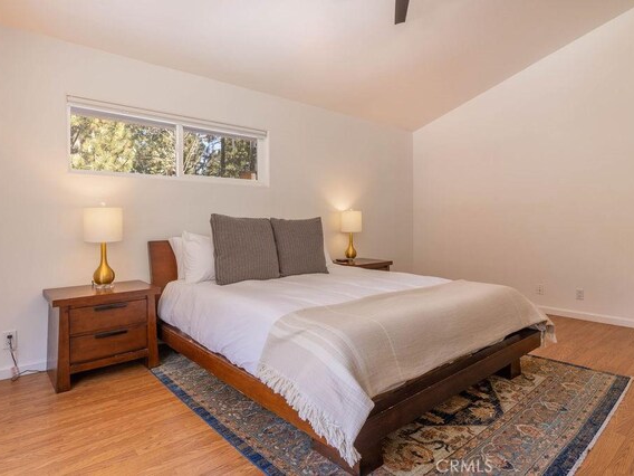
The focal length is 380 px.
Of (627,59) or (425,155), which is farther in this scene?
(425,155)

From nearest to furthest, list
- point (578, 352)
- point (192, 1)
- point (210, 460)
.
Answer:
point (210, 460)
point (192, 1)
point (578, 352)

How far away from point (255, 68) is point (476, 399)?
305 cm

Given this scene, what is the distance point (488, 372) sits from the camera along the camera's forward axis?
84.3 inches

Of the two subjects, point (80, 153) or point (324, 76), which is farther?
point (324, 76)

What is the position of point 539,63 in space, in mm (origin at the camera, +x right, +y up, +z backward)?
(2424, 1901, -4122)

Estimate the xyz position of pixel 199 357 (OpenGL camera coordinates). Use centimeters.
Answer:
(-73, -74, -239)

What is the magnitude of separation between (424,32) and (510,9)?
28.0 inches

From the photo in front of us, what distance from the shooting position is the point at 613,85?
3.67m

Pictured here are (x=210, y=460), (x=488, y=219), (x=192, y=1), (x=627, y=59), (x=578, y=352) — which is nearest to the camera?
(x=210, y=460)

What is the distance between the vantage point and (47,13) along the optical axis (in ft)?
8.07

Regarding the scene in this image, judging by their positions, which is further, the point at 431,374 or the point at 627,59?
the point at 627,59

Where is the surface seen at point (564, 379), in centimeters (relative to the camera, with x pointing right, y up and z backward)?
(161, -92, -246)

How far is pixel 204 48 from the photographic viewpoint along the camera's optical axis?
2997 mm

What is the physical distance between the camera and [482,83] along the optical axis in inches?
172

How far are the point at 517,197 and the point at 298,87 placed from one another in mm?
2761

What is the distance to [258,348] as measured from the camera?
184 centimetres

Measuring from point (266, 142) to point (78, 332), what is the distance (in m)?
2.35

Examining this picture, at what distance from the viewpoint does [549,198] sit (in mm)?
4127

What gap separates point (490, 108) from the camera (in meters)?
4.59

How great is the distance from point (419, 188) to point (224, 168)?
2.90m

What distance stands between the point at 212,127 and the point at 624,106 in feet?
12.8

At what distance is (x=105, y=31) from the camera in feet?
8.77
